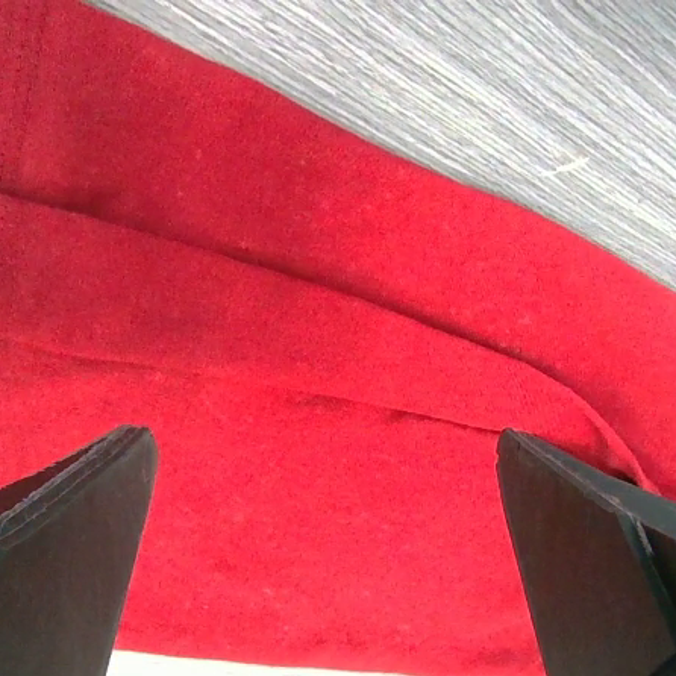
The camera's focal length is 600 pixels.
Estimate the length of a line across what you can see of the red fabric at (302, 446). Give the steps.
Physical size ≈ 21.0 cm
Edge pixels: (216, 657), (416, 167)
Size in the image = √((416 - 216)² + (657 - 167)²) = 529 px
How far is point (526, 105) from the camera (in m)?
0.225
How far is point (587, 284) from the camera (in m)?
0.259
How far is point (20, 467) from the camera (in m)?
0.194
